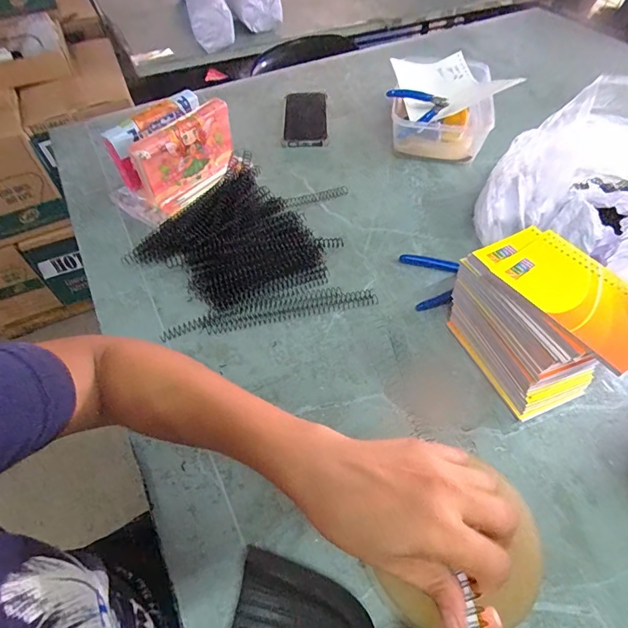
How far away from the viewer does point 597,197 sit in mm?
555

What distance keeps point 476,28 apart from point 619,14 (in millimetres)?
1590

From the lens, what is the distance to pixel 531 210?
53.7cm

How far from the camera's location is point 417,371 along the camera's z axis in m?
0.454

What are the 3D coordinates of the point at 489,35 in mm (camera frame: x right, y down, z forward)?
(438, -694, 1038)

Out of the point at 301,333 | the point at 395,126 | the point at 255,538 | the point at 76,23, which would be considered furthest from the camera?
the point at 76,23

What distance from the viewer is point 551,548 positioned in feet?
1.156

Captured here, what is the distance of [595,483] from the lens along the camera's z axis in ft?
1.258

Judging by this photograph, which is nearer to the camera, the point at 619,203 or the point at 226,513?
the point at 226,513

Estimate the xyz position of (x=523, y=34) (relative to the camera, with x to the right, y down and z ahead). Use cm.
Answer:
(52.1, -69.4, 103.4)

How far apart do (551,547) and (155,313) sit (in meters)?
0.484

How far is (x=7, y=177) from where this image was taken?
1.236 meters

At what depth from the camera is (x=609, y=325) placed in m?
0.342

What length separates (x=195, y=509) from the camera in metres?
0.382

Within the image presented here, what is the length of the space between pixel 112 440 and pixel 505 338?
129.1 cm

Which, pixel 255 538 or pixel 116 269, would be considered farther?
pixel 116 269

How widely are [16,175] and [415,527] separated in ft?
4.864

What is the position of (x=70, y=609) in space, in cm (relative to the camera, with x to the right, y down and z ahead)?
(-13.7, 16.7, 23.5)

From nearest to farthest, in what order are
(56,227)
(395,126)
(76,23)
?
1. (395,126)
2. (56,227)
3. (76,23)

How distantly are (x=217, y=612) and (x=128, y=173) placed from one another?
56.1cm

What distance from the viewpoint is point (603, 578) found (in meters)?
0.339

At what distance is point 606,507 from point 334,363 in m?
0.281
